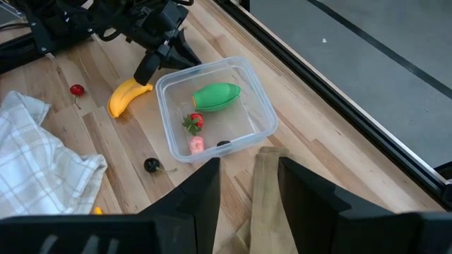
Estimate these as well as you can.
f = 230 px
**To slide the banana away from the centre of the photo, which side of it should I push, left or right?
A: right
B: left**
A

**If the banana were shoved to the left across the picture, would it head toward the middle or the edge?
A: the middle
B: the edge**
B

